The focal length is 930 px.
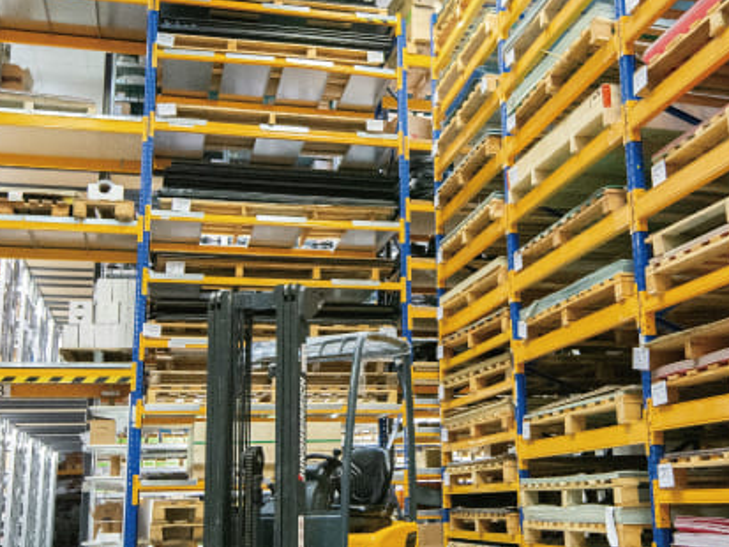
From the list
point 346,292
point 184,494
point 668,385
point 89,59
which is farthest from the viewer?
point 89,59

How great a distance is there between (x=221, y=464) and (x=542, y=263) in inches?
112

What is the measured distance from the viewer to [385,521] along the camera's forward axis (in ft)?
23.3

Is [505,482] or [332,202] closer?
[505,482]

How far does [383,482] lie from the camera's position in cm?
719

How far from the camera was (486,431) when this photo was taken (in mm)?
8466

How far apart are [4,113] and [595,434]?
6.91m

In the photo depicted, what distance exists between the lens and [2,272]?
42.2 feet

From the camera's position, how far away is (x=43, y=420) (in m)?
15.1

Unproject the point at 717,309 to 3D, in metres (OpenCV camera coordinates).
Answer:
(2.25, 0.23, 6.03)

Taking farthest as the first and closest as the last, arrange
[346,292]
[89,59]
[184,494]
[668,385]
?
[89,59] > [184,494] > [346,292] > [668,385]

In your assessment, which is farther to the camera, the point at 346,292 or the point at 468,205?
the point at 468,205

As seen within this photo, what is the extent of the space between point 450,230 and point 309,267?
1694 mm

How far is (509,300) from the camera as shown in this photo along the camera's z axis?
25.7ft

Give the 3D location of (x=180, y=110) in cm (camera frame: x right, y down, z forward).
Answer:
(-213, -190, 1075)

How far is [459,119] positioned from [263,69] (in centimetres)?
248

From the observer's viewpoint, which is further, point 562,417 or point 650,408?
point 562,417

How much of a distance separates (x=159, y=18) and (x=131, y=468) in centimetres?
497

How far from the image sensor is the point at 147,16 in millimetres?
10642

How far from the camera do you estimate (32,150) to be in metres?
11.1

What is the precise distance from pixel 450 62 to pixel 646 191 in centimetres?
489

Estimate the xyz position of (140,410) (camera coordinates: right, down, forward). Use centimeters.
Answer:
(-222, 135, 922)

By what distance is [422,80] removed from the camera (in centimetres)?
1199
